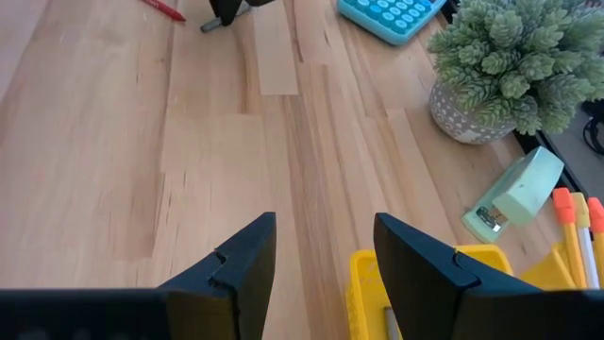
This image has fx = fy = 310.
**Suppose the picture is spun 180°: on which side of the pale green stapler does the red crayon land, right or left?**
right

**If this photo were cropped to just its left half, would most of the pale green stapler survive the crop?**
no

**If the gripper shifted slightly left, as seen from its camera, would its distance to the red crayon become smaller or larger?**
smaller

